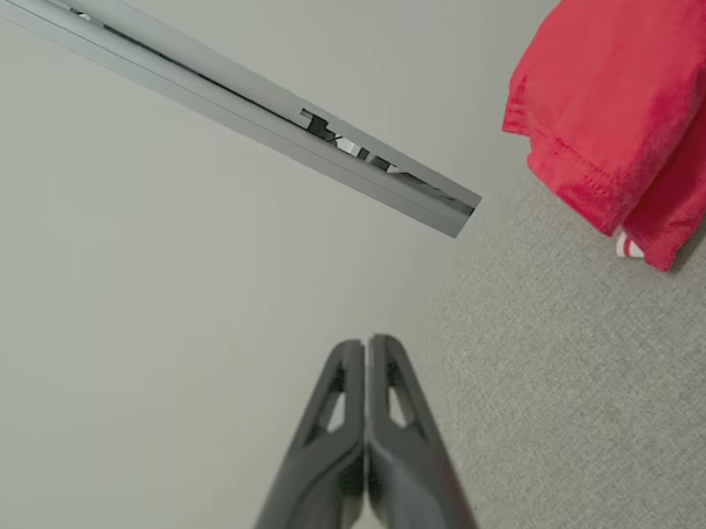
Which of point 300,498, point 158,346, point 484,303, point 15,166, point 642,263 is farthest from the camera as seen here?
point 158,346

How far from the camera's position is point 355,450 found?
87 millimetres

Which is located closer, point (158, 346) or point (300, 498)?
point (300, 498)

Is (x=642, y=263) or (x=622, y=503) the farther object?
(x=642, y=263)

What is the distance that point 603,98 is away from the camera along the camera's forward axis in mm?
226

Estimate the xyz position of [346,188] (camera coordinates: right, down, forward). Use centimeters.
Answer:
(-0.9, -9.6, 72.9)

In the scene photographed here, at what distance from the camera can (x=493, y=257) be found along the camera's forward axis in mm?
366

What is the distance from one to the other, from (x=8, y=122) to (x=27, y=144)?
31mm

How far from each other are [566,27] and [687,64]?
0.111m

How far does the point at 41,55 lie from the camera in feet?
2.103

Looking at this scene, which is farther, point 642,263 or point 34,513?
point 34,513

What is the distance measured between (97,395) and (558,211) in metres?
0.761

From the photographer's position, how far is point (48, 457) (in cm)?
89.6

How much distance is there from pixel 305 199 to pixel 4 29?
380mm

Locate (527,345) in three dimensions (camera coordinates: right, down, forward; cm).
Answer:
(8.6, 4.0, 28.5)

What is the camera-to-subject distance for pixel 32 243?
74.2cm

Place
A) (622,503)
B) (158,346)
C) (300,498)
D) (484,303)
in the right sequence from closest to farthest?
1. (300,498)
2. (622,503)
3. (484,303)
4. (158,346)

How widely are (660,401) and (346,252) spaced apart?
58.2 centimetres

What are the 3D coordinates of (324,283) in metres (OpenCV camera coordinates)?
(-0.040, 0.026, 0.788)

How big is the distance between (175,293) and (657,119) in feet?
2.272

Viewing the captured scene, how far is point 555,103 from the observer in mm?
269

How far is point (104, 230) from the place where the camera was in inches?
29.25

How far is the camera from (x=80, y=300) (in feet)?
2.572
